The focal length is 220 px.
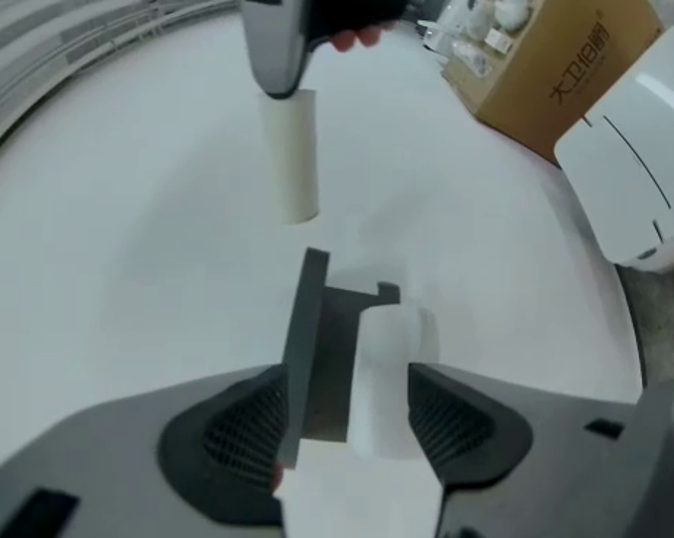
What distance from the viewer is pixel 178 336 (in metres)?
0.20

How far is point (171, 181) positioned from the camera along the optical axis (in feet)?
0.89

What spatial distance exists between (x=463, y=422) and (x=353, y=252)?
240 mm

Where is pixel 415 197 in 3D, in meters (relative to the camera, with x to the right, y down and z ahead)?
(0.136, -0.125, 0.357)

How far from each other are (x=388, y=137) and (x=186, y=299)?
0.47 m

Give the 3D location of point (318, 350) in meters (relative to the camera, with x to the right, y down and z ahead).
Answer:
(-0.020, 0.087, 0.227)

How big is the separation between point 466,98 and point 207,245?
0.97 metres

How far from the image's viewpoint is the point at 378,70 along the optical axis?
61.9 centimetres

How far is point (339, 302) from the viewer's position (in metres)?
0.25

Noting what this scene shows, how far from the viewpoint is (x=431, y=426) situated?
0.07 meters

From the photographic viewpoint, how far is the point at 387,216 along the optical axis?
1.058 ft

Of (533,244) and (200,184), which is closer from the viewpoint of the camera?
(200,184)

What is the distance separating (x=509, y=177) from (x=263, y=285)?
0.72 metres

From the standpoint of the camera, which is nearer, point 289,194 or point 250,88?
point 289,194

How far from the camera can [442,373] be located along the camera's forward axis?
7.7 cm

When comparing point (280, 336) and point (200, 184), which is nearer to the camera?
point (280, 336)

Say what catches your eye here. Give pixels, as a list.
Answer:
- bare cardboard tube (295, 159)

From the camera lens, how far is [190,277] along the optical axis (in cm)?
22.8
